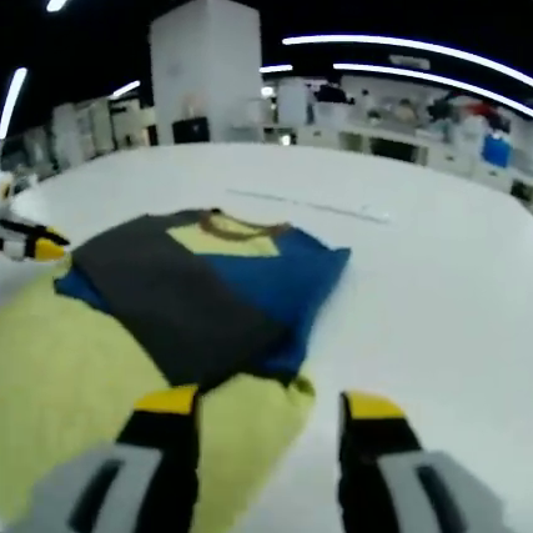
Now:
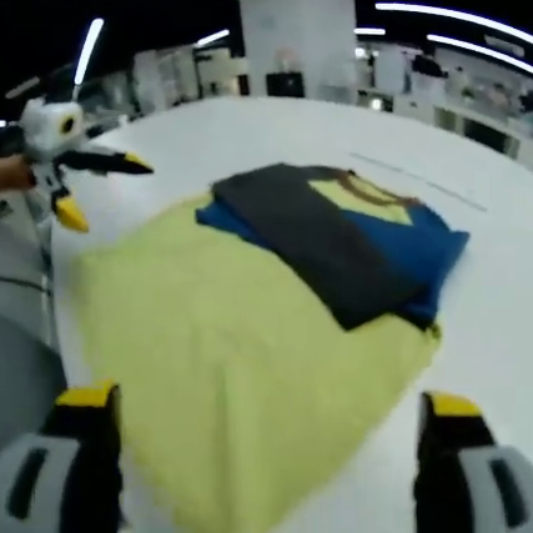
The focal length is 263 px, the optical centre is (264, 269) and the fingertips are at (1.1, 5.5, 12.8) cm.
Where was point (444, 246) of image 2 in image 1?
[318, 271]
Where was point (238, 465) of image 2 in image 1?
out of view
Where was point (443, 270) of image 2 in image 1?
[316, 299]
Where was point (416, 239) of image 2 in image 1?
[282, 270]
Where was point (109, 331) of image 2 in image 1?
out of view
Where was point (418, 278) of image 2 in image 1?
[278, 320]
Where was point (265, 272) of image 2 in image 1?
[106, 341]
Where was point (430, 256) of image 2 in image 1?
[297, 287]
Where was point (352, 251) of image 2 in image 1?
[196, 303]
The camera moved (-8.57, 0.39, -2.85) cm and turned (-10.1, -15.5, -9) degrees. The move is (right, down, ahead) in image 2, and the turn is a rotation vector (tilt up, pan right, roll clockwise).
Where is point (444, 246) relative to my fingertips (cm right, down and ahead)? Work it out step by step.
Match in image 1: (318, 271)
Lens distortion: too large to triangulate
Estimated depth ~ 23.4 cm
Right of the camera ~ 19.4 cm
Down from the camera ~ -2.5 cm
Offset = (right, down, depth) - fingertips = (19.4, -2.5, 23.4) - (1.1, 5.5, 12.8) = (18.3, -8.0, 10.6) cm
Between the fingers? no
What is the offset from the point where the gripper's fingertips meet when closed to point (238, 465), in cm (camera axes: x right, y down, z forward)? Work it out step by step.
Match in image 1: out of view, so can't triangulate
Estimated depth ~ 13.0 cm
Right of the camera ~ -1.6 cm
Down from the camera ~ 12.3 cm
Offset = (right, down, depth) - fingertips = (-1.6, 12.3, 13.0) - (1.1, 5.5, 12.8) = (-2.7, 6.8, 0.2) cm
Between the fingers? no
